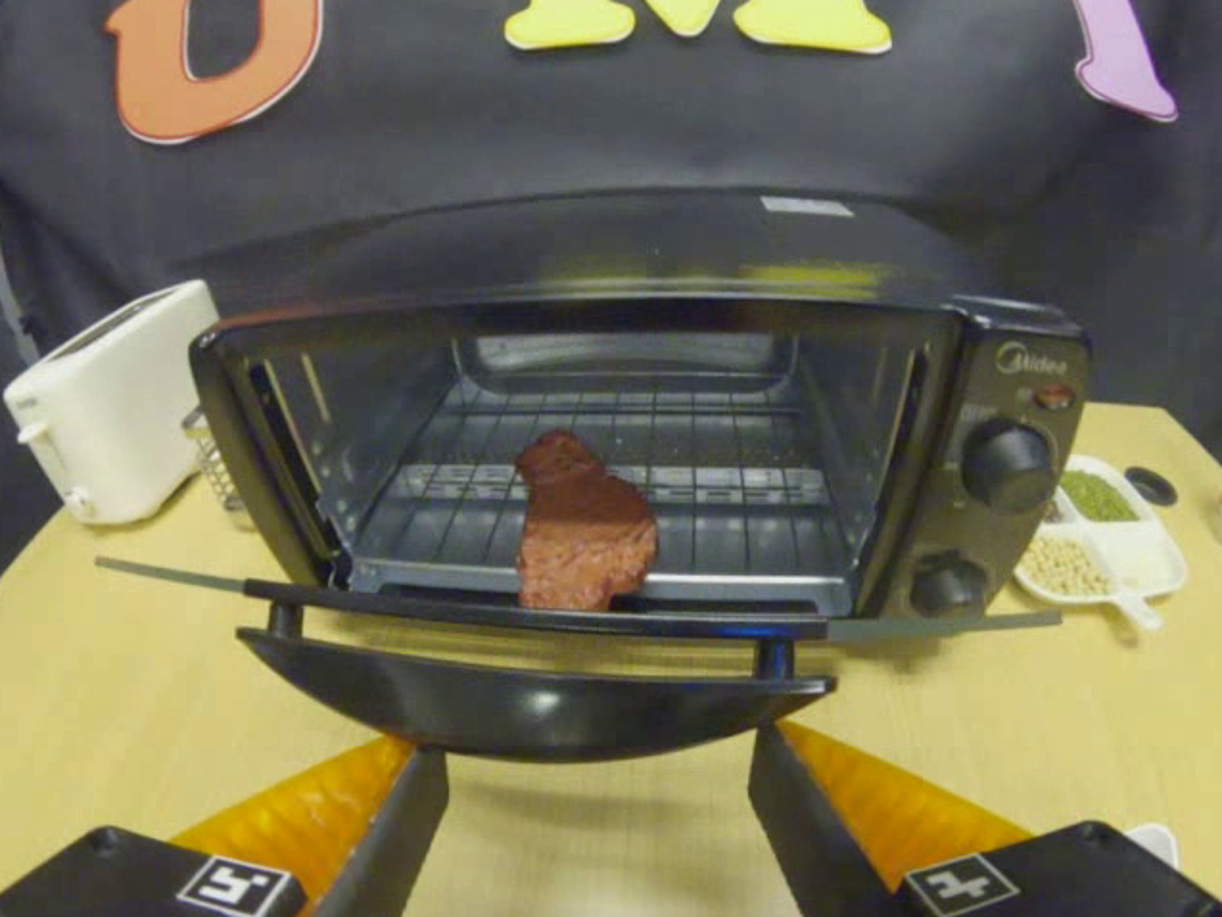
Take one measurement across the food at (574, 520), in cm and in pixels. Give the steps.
Actual size: about 5.8 cm
Edge pixels: (524, 520), (655, 520)
Apparent size = 655 - 524 = 131 px
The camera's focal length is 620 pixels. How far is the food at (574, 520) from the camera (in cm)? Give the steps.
Depth = focal length * actual size / apparent size = 620 * 5.8 / 131 = 27.5 cm
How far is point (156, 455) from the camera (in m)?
0.416
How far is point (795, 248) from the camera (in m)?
0.225
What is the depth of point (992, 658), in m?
0.269
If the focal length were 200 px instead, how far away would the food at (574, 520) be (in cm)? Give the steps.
Depth = focal length * actual size / apparent size = 200 * 5.8 / 131 = 8.9 cm
